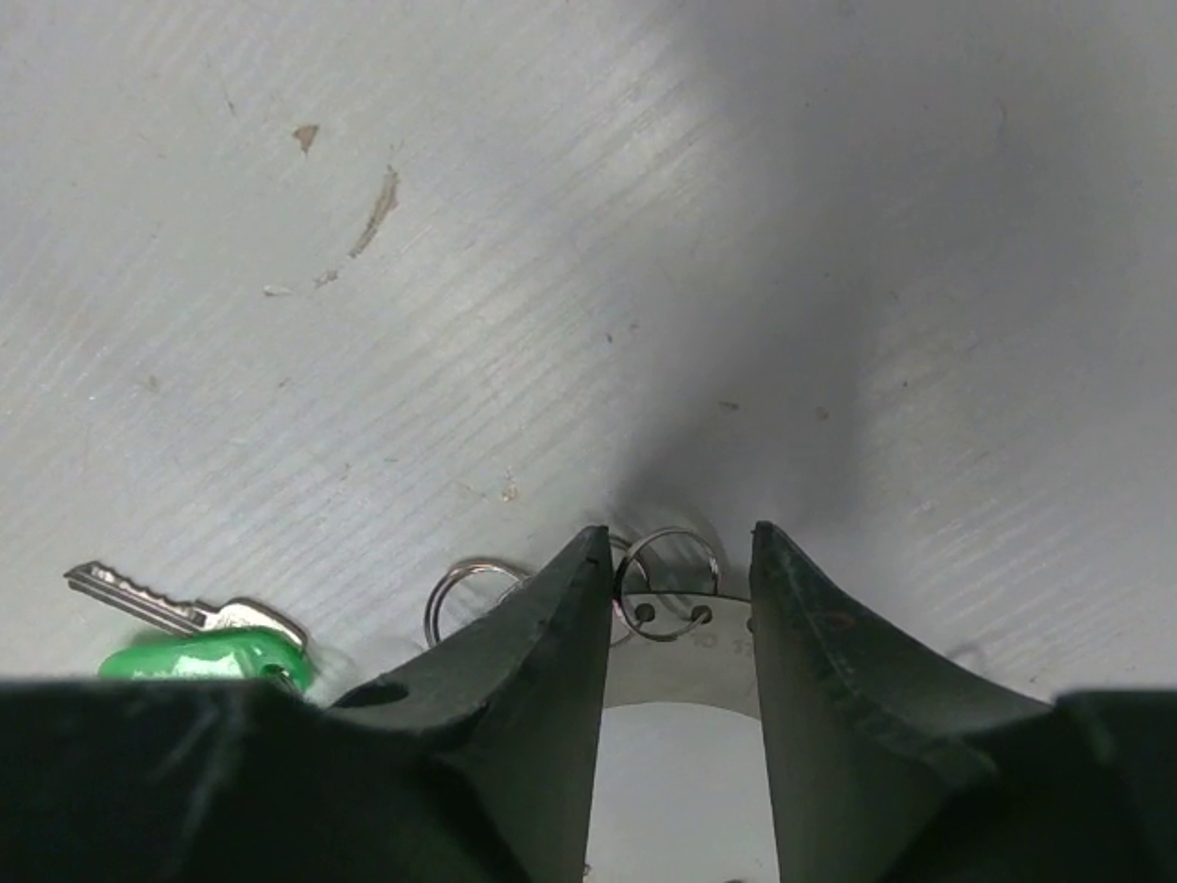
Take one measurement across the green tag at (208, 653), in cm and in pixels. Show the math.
Actual span ~ 4.1 cm
Opposite edges: (127, 648), (307, 661)
Span in the image = sqrt((307 - 127)**2 + (661 - 648)**2) = 180 px
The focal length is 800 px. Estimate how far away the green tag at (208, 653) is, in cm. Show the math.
Depth = focal length * actual span / span in the image = 800 * 4.1 / 180 = 18.2 cm
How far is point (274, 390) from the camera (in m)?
0.152
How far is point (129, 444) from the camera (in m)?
0.160
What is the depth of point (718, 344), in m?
0.142
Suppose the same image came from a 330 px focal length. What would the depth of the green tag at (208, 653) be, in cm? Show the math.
Depth = focal length * actual span / span in the image = 330 * 4.1 / 180 = 7.5 cm
